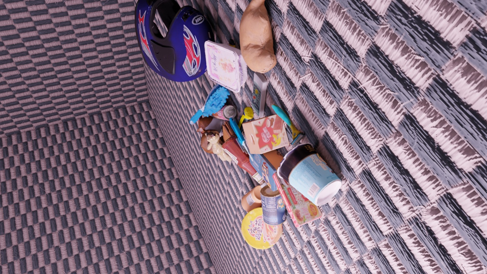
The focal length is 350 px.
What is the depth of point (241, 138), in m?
1.150
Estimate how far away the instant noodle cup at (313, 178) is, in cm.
80.7
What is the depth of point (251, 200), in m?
1.222
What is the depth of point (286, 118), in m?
0.902
